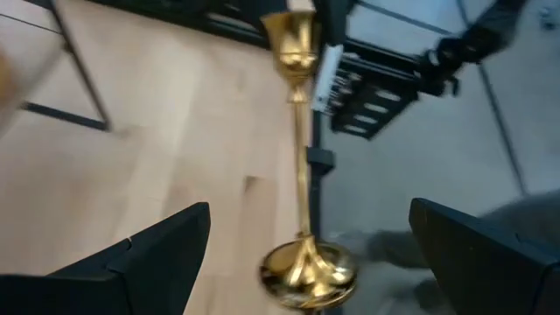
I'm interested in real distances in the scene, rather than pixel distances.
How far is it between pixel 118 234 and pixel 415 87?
1.839ft

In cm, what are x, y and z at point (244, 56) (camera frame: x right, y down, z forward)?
(-6.5, -18.0, 49.0)

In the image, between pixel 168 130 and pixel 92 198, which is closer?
pixel 92 198

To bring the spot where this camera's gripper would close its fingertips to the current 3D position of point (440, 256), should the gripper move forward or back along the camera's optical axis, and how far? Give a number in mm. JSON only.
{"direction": "back", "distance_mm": 20}

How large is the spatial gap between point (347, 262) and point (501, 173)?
2.134 m

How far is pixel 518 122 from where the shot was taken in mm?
2116

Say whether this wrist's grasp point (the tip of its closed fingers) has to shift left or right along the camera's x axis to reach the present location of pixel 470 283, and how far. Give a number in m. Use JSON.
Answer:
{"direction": "right", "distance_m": 0.042}

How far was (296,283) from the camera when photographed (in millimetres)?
177

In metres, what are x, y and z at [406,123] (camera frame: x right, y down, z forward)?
(0.782, -0.230, 1.778)

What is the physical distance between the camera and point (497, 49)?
454 mm

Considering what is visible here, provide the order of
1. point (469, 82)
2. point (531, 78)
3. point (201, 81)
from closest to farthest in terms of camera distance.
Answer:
point (201, 81), point (469, 82), point (531, 78)

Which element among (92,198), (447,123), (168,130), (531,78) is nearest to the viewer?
(92,198)

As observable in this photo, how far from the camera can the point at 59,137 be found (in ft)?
1.133

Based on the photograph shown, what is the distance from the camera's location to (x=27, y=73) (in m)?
0.211

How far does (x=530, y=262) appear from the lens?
0.061 m

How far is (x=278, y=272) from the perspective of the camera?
0.185 m

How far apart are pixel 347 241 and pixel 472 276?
131.5 centimetres

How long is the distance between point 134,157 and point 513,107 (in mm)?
2726

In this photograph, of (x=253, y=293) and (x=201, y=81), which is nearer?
(x=253, y=293)

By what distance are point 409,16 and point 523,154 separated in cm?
142.7

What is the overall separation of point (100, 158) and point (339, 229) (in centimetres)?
115.3

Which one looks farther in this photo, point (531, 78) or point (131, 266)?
point (531, 78)

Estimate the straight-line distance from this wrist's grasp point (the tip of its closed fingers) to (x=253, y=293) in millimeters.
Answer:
261

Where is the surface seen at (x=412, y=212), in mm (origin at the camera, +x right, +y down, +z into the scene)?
(49, 20, 107)

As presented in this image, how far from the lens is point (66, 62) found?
393mm

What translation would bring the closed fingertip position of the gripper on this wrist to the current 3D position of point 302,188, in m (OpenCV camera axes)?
(0.002, -0.002, 0.064)

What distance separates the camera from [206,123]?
1.345ft
